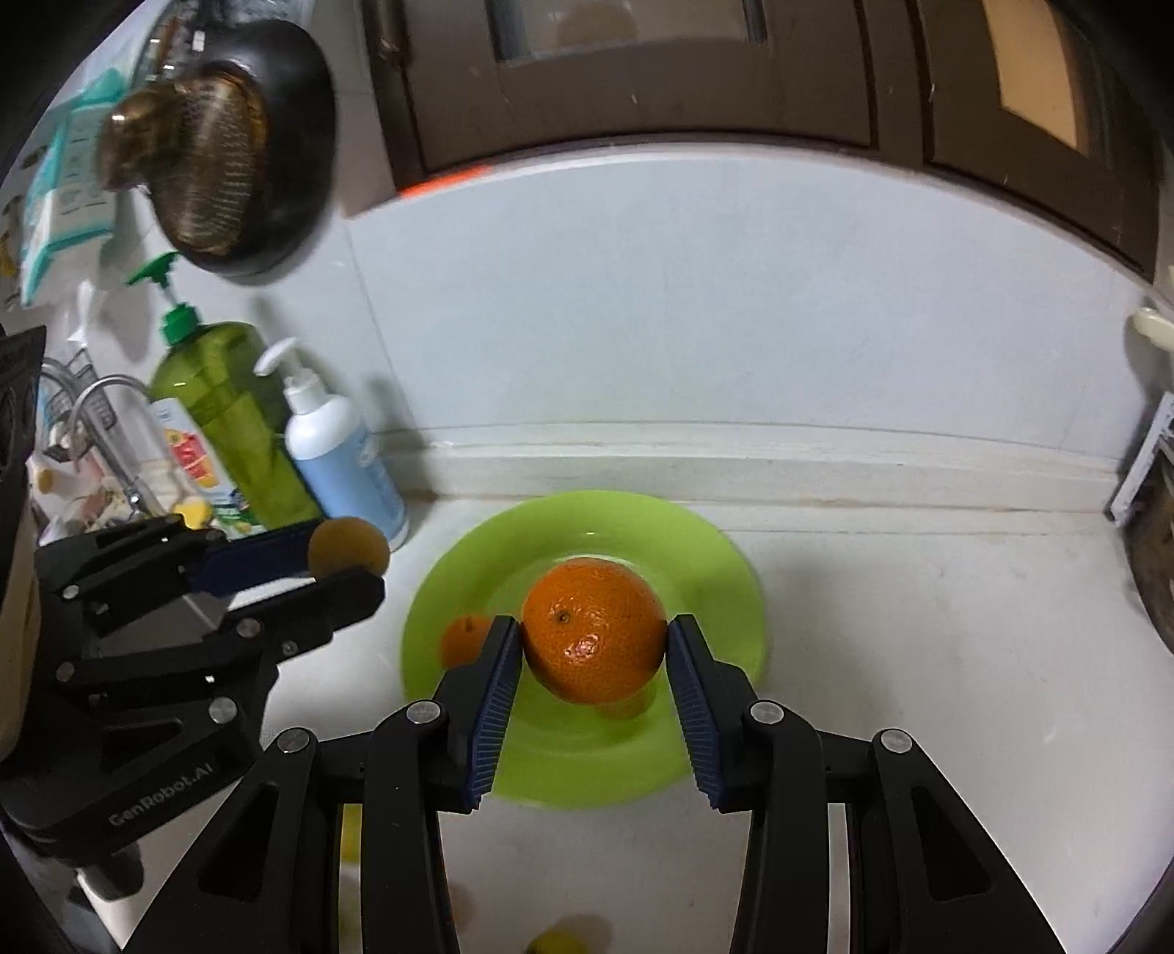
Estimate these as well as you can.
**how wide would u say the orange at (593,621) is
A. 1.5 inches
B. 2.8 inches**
A. 1.5 inches

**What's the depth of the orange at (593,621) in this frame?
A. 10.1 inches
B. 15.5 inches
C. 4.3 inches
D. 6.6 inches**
C. 4.3 inches

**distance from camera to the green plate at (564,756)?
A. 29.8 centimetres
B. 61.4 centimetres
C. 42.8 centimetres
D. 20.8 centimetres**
D. 20.8 centimetres

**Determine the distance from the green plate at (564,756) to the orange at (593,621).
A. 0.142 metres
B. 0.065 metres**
A. 0.142 metres

